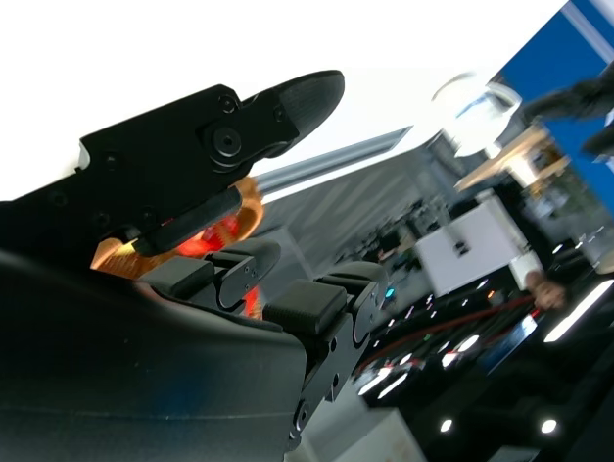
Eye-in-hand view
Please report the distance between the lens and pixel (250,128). The depth is 8.8cm.
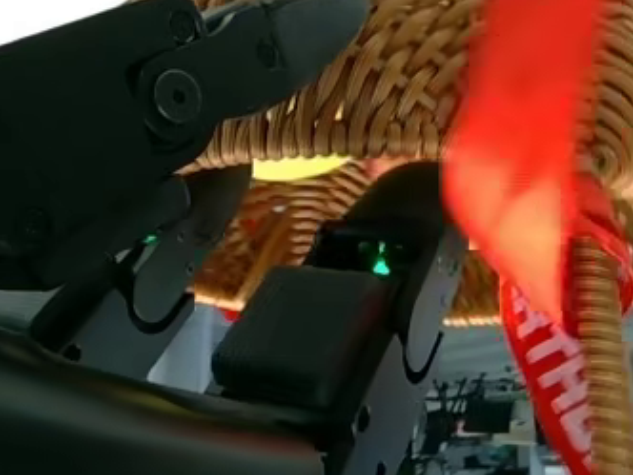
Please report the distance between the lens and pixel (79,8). The depth is 25.0cm.
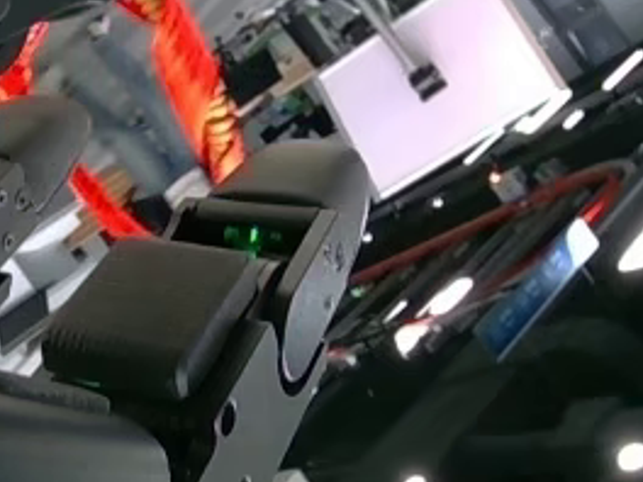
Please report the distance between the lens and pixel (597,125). The depth is 518.2cm.
